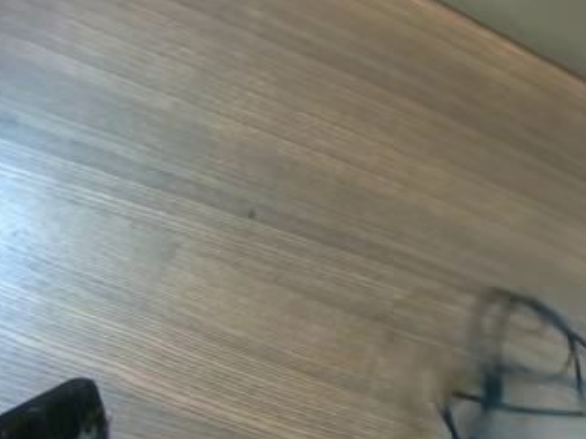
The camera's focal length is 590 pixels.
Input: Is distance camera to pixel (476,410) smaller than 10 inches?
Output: No.
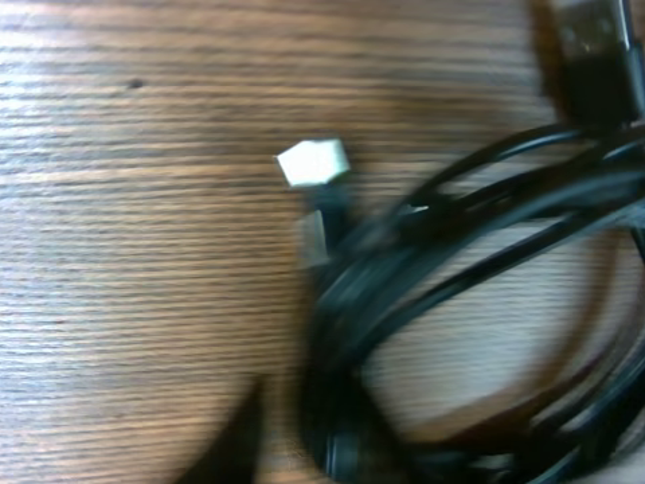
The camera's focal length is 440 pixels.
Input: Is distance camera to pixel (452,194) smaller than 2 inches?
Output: No.
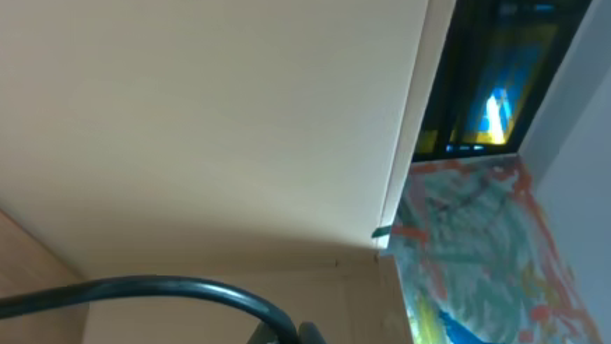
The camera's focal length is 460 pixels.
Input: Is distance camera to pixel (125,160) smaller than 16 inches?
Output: No.
